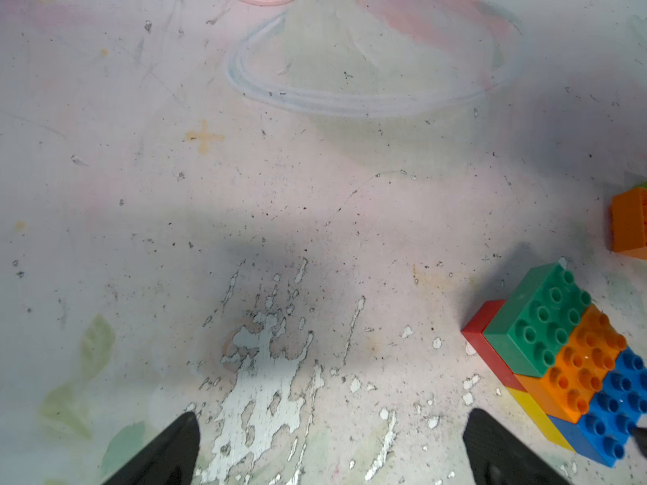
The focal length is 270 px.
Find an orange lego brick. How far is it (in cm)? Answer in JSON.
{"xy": [563, 391], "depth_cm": 15.5}
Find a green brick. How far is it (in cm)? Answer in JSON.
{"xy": [528, 330], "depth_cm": 15.5}
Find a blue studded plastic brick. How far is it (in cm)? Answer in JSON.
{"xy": [598, 437], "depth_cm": 15.3}
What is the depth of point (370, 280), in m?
0.187
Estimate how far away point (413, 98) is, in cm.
21.8
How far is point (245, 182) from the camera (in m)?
0.183
